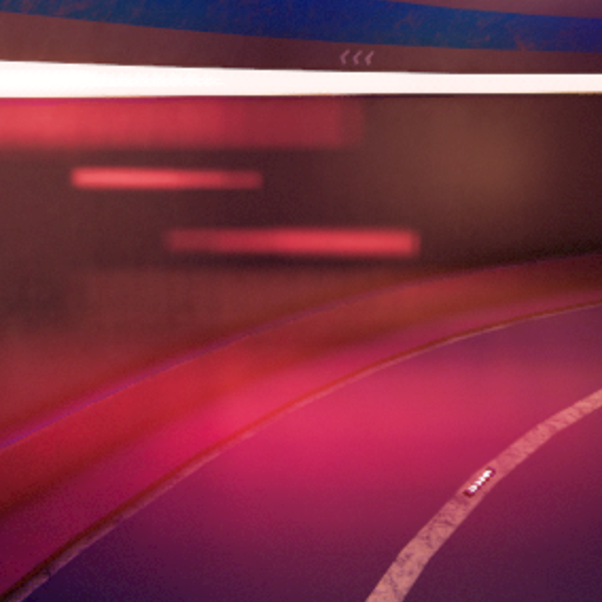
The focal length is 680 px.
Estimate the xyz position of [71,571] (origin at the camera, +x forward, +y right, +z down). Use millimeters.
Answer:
(11764, -3924, 4468)

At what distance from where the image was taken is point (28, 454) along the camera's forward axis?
43.2 feet

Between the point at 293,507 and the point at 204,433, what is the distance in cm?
320

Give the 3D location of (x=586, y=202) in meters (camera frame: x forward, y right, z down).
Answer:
(28.76, 11.37, -4.19)

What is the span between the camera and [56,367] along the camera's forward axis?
555 inches

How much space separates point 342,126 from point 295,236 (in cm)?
377

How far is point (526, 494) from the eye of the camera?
48.4ft

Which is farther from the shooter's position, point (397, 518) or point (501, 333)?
point (501, 333)

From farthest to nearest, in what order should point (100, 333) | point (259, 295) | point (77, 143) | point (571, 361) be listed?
1. point (571, 361)
2. point (259, 295)
3. point (100, 333)
4. point (77, 143)

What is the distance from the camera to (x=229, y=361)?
18.3m

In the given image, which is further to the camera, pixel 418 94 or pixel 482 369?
pixel 418 94

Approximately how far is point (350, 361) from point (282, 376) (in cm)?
231

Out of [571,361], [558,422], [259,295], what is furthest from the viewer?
[571,361]

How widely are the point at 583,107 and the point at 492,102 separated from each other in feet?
15.6

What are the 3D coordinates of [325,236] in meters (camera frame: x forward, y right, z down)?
(21.25, 0.68, -2.10)

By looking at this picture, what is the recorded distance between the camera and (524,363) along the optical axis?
2131 centimetres

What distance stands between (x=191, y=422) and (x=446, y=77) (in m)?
15.0

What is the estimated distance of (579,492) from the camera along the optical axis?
49.1ft

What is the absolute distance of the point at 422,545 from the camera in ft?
42.8

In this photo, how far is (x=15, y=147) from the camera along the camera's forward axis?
12.1 m

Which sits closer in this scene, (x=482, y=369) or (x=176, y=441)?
(x=176, y=441)

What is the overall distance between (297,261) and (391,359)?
401 centimetres

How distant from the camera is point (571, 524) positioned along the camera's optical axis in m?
13.9
